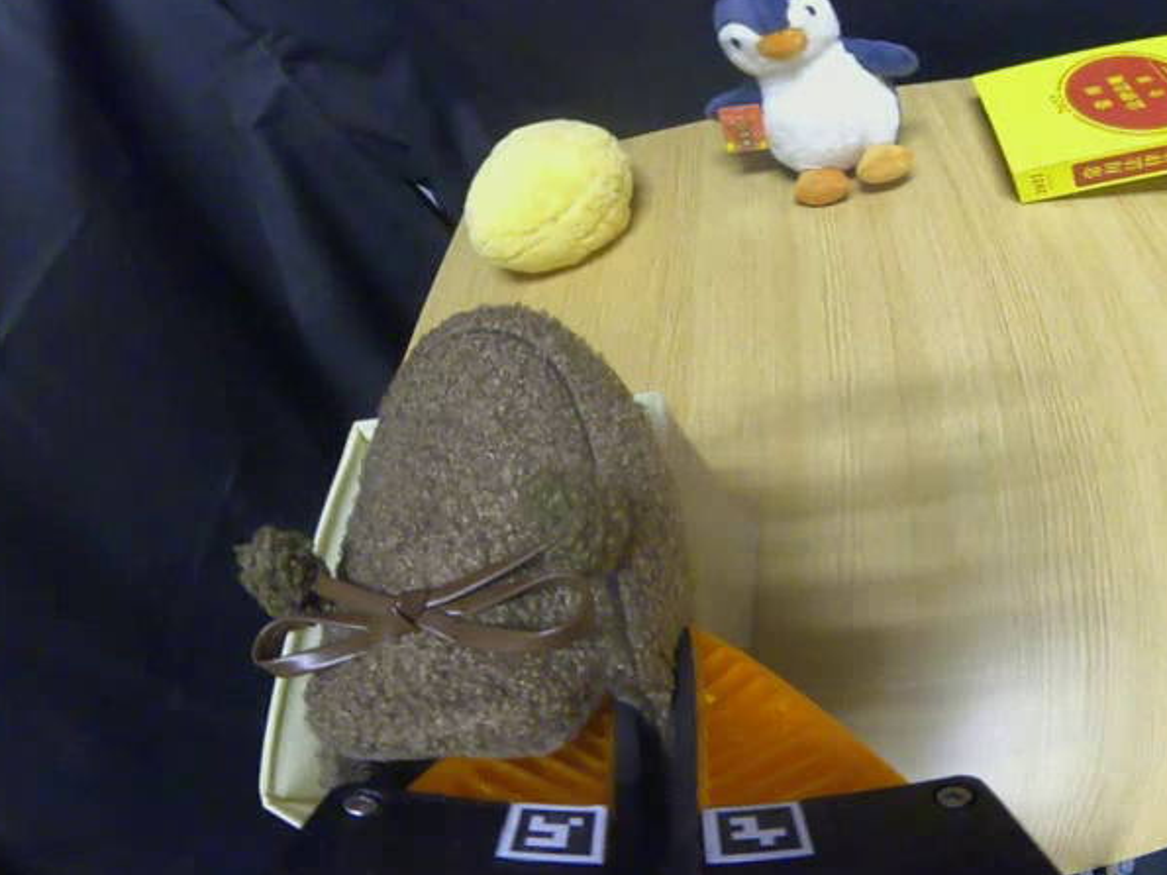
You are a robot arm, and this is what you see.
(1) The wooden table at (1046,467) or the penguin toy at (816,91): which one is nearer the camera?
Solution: wooden table
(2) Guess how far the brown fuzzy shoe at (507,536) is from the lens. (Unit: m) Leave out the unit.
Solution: 0.128
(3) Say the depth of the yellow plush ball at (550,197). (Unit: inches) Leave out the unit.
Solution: 20.8
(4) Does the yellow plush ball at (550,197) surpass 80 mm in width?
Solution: yes
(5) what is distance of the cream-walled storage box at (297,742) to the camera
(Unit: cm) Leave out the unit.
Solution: 23.6
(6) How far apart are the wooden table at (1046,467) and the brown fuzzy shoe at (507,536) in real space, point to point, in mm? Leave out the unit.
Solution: 343
